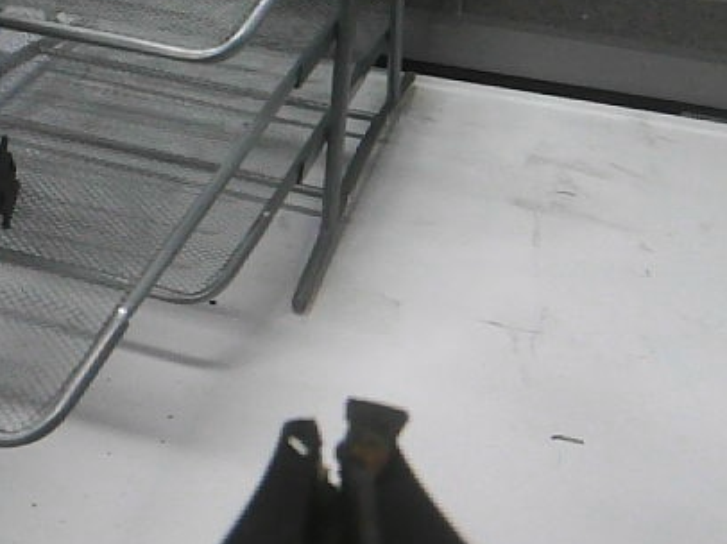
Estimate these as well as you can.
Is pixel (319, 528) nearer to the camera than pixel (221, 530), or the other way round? pixel (319, 528)
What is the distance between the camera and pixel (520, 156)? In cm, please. 62.4
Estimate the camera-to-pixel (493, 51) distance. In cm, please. 68.7
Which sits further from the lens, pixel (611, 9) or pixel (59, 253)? pixel (611, 9)
